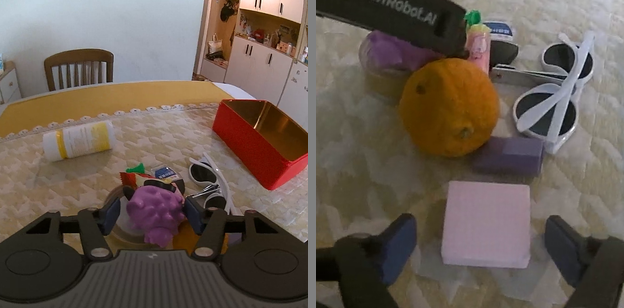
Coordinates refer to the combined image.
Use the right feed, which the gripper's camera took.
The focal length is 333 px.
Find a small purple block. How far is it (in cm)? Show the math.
Pixel: (510, 155)
Edges: (505, 177), (506, 137)
Size in pixels = √((506 - 505)² + (177 - 137)²) = 40 px
Real size ≈ 2.2 cm
Depth = focal length · real size / size in pixels = 333 · 2.2 / 40 = 18.3 cm
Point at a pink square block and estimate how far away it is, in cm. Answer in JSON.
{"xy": [488, 224], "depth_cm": 15.8}
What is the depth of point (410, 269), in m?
0.152
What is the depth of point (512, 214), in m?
0.160
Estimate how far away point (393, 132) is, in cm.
20.3
